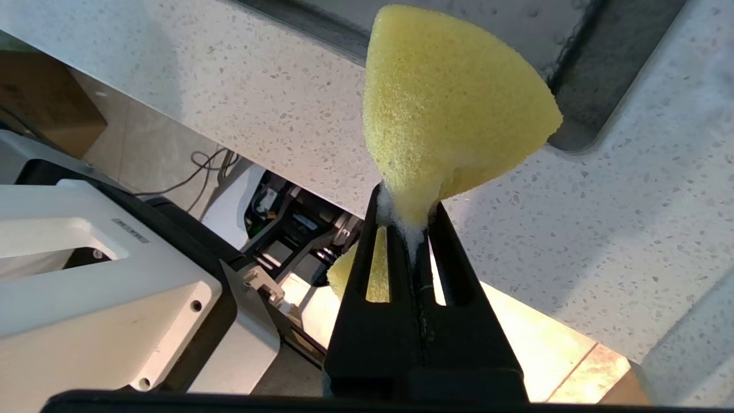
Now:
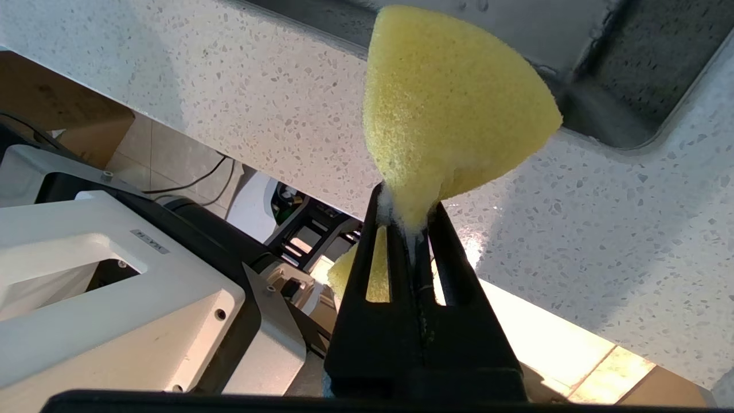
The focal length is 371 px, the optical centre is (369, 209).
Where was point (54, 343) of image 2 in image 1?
[40, 306]
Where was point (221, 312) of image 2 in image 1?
[197, 304]
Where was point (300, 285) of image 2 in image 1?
[270, 296]
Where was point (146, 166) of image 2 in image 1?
[114, 175]
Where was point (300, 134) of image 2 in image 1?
[293, 127]
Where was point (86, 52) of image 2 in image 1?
[92, 42]
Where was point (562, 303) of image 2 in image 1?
[519, 287]
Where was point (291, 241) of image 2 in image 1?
[263, 254]
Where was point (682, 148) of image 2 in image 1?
[613, 150]
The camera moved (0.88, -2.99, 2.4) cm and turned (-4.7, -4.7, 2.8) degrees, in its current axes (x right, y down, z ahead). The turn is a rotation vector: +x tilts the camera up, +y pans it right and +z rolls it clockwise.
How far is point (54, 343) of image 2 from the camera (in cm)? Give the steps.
Match in image 1: (40, 306)
Lens distortion: small
Without the rotation = (40, 306) rotated by (4.7, 4.7, -2.8) degrees = (100, 283)
Shift in y = 283 - 343 = -60 px
Pixels from centre = 283 - 209 = 74 px
Depth = (focal length * move down - pixels from centre * move ahead) / shift = (371 * (-2.99) - 74 * 2.4) / (-60) = (-1109.29 - 177.6) / (-60) = -1286.89 / (-60) = 21.4 cm
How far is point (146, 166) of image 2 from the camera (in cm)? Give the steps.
Match in image 1: (114, 175)
Lens distortion: small
Without the rotation = (114, 175) rotated by (4.7, 4.7, -2.8) degrees = (152, 158)
Shift in y = 158 - 166 = -8 px, too small to triangulate
Depth by eye ≈ 150.0 cm
